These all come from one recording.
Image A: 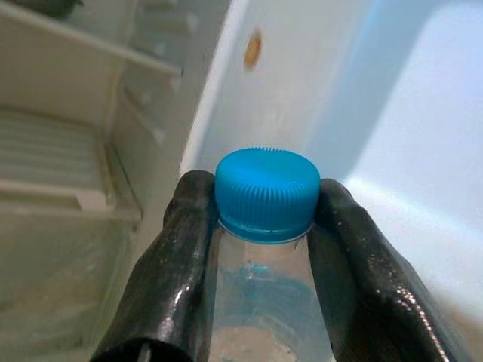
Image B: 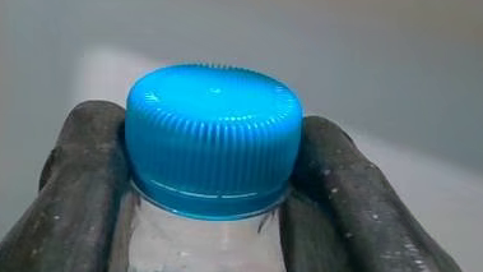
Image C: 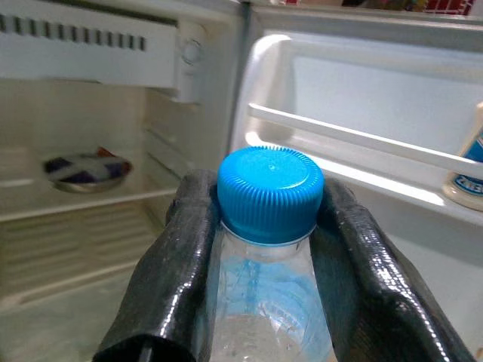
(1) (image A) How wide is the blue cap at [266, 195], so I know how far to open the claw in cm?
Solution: About 2.8 cm across.
